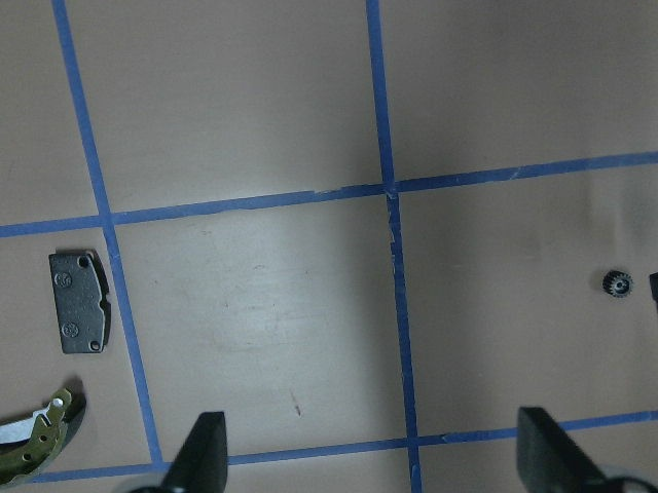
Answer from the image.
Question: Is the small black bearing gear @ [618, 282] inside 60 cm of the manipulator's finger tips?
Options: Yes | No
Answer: Yes

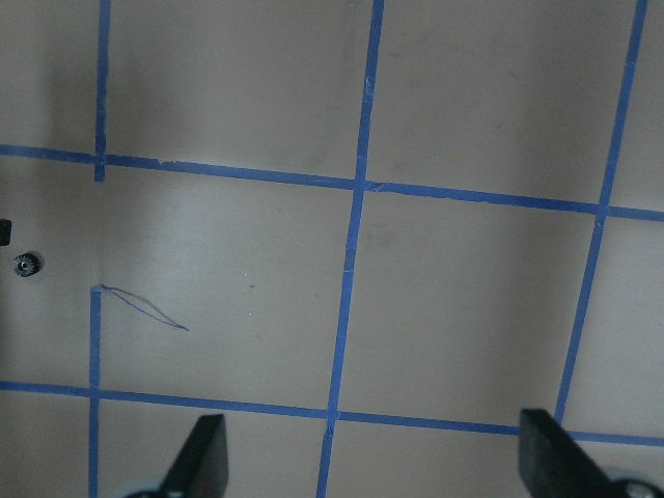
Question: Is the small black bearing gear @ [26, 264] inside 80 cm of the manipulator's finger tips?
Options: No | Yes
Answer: Yes

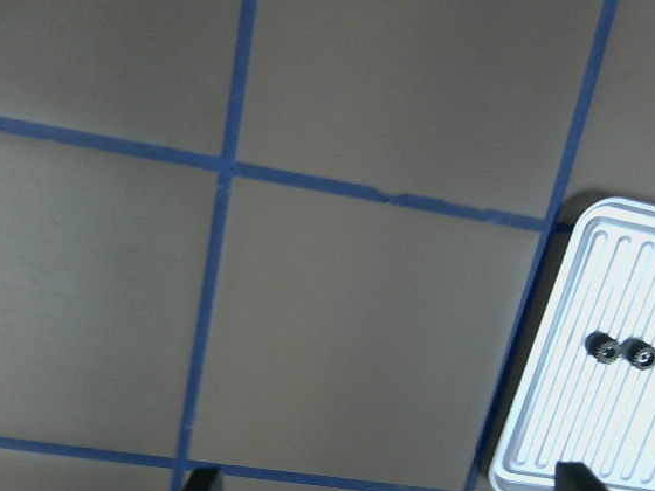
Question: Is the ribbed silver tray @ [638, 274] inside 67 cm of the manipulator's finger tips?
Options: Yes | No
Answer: Yes

